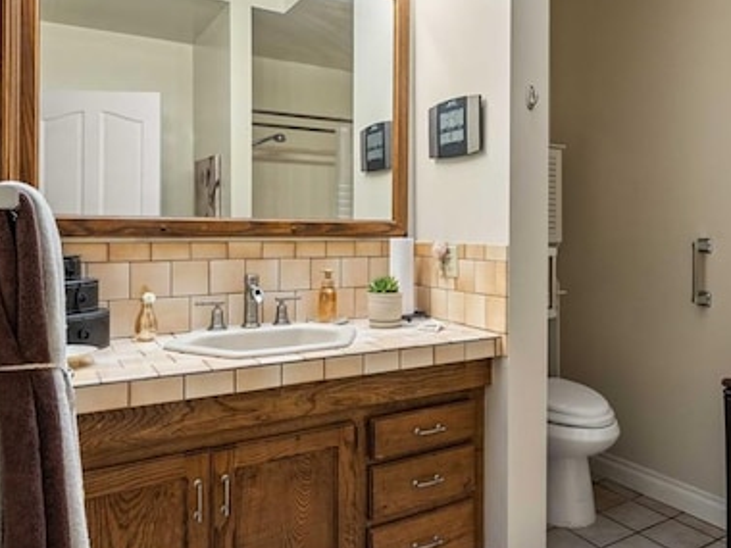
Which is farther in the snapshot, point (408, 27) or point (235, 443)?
point (408, 27)

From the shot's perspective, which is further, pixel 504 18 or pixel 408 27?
pixel 408 27

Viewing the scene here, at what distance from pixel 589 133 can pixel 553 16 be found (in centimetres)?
75

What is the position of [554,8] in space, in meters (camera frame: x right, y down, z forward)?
(1.04, -1.45, 3.10)

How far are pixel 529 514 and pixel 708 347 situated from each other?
1081mm

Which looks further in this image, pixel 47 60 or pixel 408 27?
pixel 408 27

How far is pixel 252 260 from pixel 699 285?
70.2 inches

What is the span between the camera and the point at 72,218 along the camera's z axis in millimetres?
1861

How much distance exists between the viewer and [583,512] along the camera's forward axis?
91.6 inches

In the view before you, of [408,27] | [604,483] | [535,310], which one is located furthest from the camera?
[604,483]

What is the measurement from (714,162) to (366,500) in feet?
6.12

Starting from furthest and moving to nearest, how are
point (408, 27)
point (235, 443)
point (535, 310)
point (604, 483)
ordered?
point (604, 483) → point (408, 27) → point (535, 310) → point (235, 443)

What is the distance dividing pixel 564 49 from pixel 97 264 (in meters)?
2.47

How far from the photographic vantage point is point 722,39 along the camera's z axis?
86.8 inches

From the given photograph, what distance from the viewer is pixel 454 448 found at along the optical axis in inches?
74.2

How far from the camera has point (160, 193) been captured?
1.98 m

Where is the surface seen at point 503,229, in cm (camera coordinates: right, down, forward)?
(44, -14, 184)

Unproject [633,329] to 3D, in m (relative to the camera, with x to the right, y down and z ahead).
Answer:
(1.25, 0.26, 2.67)

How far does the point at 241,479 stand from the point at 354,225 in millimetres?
974

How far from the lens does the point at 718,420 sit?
2282mm

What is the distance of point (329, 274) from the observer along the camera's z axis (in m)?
2.23

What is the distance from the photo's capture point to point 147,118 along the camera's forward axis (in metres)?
1.95

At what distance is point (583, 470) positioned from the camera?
234 centimetres
